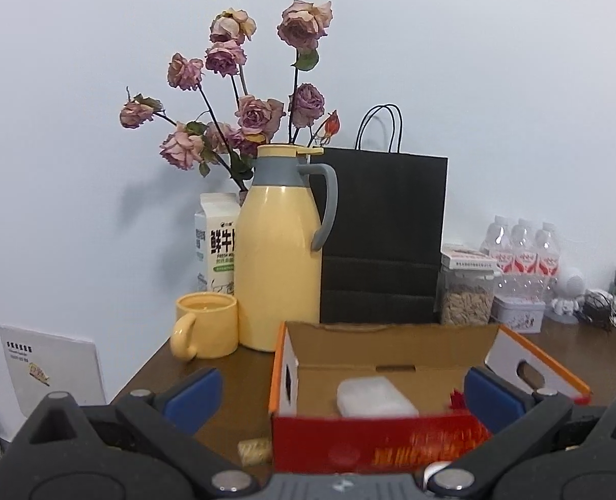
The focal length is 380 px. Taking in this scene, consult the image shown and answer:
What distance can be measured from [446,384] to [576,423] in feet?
1.454

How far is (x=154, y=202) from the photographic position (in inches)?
32.32

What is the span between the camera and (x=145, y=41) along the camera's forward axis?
0.763m

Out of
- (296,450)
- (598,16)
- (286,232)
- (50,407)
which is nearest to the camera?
(50,407)

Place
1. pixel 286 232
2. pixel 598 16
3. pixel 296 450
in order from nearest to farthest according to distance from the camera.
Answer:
1. pixel 296 450
2. pixel 286 232
3. pixel 598 16

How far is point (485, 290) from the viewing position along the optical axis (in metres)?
0.671

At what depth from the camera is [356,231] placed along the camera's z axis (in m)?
0.693

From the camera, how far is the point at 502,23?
2.285ft

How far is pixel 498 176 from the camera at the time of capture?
76.0cm

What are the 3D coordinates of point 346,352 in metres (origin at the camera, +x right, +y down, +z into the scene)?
(0.053, 0.142, 0.515)

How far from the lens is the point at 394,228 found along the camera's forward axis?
2.243 feet

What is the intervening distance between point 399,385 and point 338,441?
211 millimetres

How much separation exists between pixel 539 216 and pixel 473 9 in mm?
520

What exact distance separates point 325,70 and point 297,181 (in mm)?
341

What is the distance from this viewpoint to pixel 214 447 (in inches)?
13.24

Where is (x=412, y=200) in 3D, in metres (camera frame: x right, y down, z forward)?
(0.189, -0.092, 0.672)

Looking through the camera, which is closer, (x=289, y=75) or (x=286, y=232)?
(x=286, y=232)

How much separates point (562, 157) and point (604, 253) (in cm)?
28.1

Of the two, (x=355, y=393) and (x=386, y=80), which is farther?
(x=386, y=80)

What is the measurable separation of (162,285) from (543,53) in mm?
1073

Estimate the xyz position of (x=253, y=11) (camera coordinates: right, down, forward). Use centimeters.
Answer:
(-13.4, -54.2, 73.8)

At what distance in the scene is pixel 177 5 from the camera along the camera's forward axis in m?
0.744

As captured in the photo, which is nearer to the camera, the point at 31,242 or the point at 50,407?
the point at 50,407
